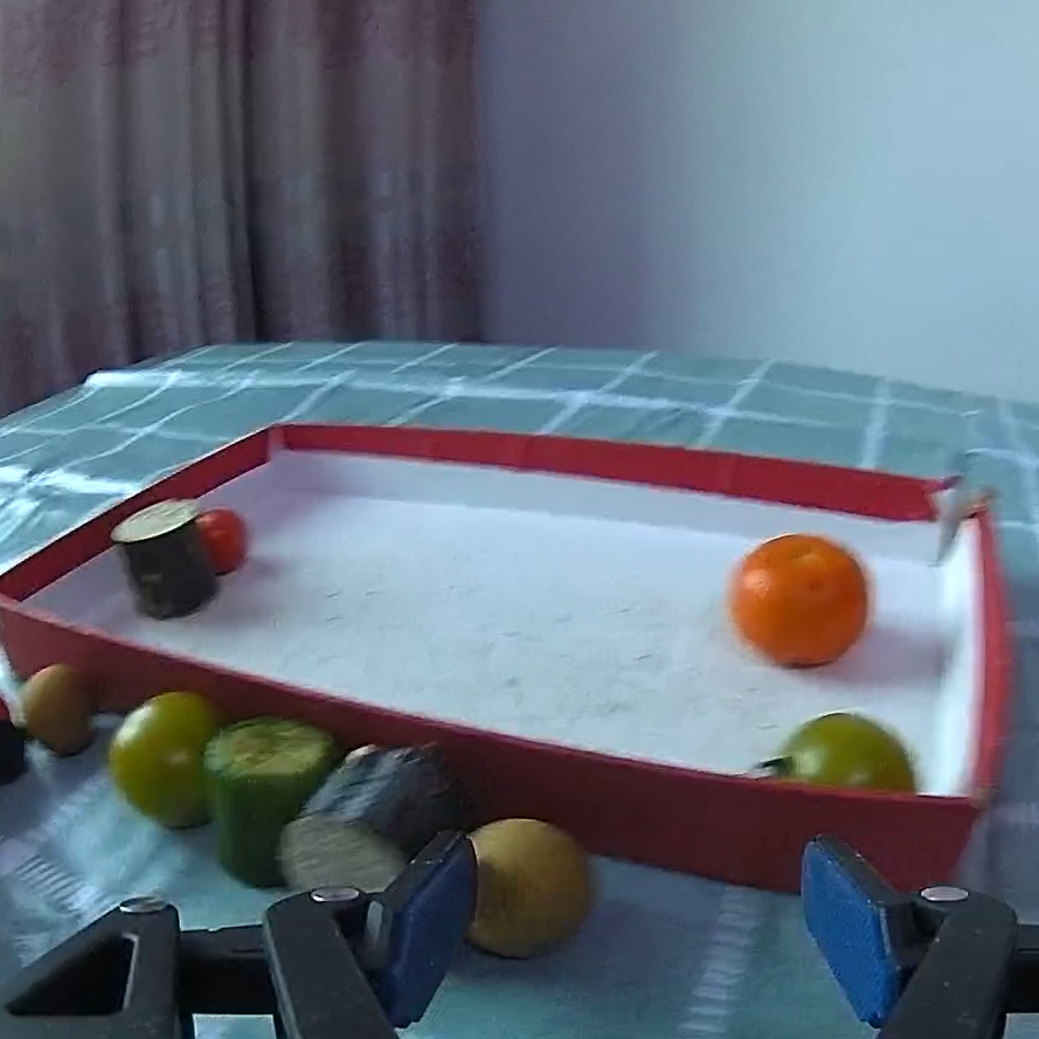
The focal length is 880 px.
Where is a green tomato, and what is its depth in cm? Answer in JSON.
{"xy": [849, 755], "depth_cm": 18.7}
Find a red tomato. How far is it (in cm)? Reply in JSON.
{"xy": [223, 539], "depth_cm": 31.8}
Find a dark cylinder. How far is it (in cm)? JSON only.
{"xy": [165, 560], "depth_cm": 28.1}
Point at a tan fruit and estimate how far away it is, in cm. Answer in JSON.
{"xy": [527, 887], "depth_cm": 16.7}
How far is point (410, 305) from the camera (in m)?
1.321
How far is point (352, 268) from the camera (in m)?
1.220
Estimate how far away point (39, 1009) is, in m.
0.064
